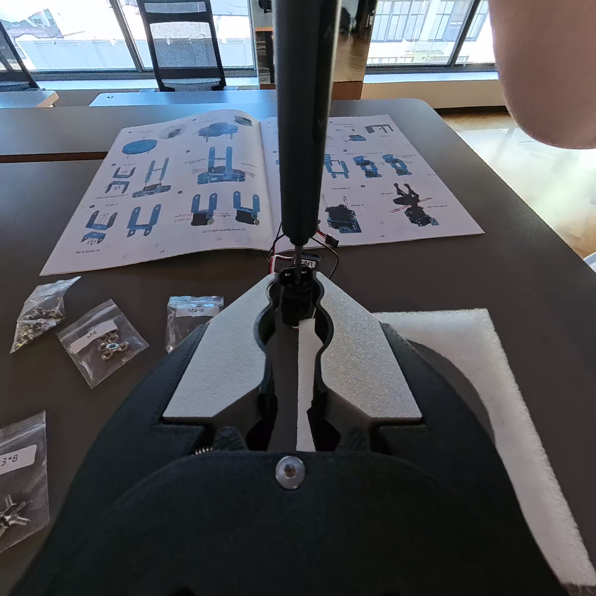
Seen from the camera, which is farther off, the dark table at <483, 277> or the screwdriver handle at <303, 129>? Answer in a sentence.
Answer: Between the dark table at <483, 277> and the screwdriver handle at <303, 129>, the more distant from the lens is the dark table.
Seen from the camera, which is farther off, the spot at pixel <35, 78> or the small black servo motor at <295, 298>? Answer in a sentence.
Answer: Between the spot at pixel <35, 78> and the small black servo motor at <295, 298>, the more distant from the lens is the spot at pixel <35, 78>.
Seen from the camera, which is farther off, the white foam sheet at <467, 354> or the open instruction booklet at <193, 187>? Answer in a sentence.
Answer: Between the white foam sheet at <467, 354> and the open instruction booklet at <193, 187>, the more distant from the lens is the open instruction booklet.
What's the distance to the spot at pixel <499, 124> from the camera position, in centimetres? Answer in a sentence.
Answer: Relative to the camera, the spot at pixel <499, 124> sits at a depth of 286.1 cm.
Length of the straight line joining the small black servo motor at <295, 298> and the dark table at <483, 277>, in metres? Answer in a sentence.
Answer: Going straight from the small black servo motor at <295, 298> to the dark table at <483, 277> covers 0.178 m.
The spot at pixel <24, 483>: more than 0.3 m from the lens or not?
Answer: no
